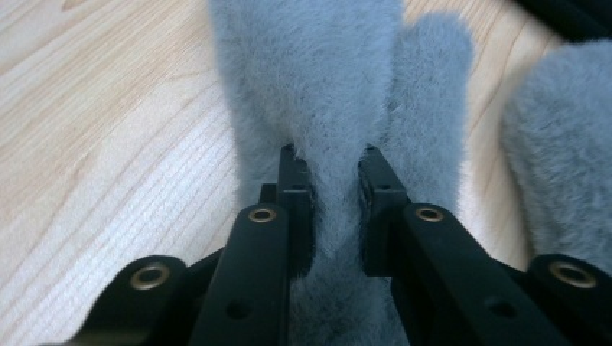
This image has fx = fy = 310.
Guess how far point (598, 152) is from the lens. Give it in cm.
10.3 centimetres.
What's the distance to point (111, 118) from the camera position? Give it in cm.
12.7 centimetres.
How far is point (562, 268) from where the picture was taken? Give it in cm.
6.1 centimetres.
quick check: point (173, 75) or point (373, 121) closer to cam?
Point (373, 121).
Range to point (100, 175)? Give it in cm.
12.1 centimetres.
